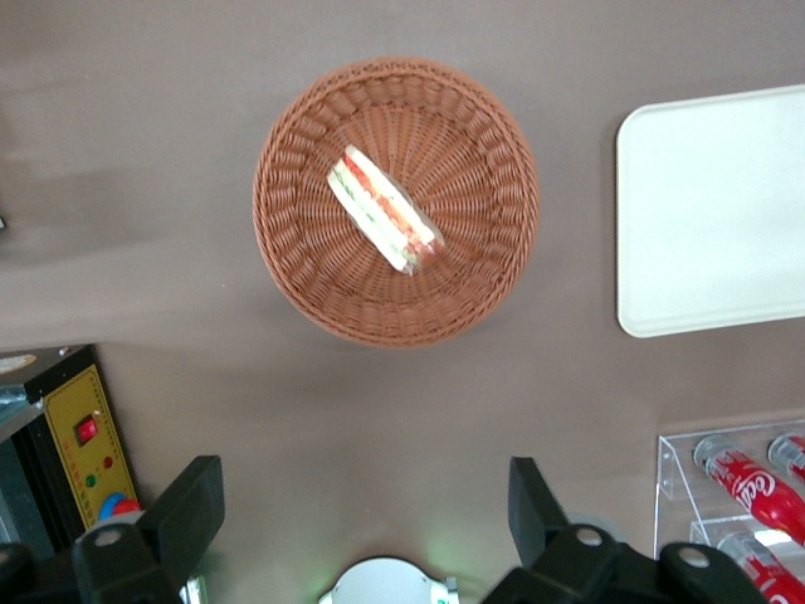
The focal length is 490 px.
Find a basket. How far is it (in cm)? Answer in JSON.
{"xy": [297, 269], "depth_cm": 53.4}
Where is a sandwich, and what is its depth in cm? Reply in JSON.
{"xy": [384, 210], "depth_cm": 45.9}
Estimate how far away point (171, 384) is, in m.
0.61
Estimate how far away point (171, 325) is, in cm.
58.5
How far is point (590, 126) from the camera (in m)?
0.53
